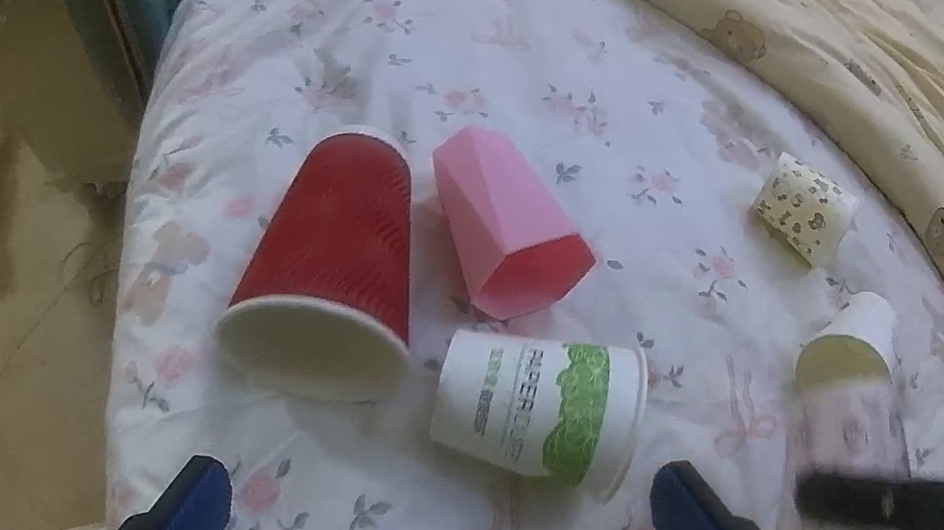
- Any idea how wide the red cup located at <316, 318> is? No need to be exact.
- 3 inches.
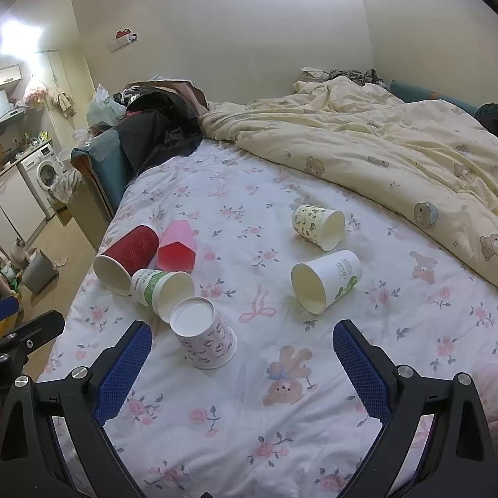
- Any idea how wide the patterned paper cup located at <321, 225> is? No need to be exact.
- 2 inches.
